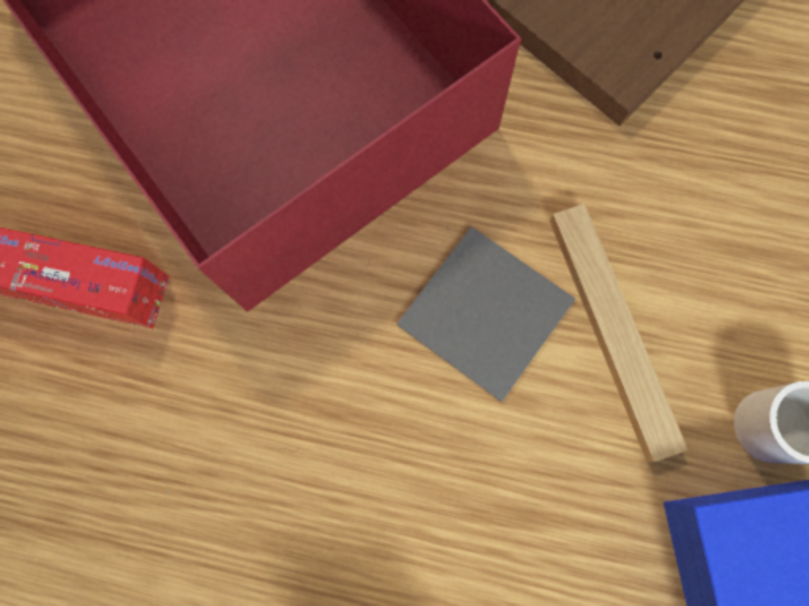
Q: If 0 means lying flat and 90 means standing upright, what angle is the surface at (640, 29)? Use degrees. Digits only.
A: 0
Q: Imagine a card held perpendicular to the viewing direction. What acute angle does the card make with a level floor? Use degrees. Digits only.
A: 13
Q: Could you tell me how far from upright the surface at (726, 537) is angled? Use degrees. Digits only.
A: 90
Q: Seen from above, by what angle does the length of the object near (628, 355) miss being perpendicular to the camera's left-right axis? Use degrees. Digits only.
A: 14
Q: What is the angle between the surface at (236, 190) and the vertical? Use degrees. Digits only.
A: 90
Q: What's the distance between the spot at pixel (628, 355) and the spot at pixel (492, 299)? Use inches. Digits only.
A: 3.6
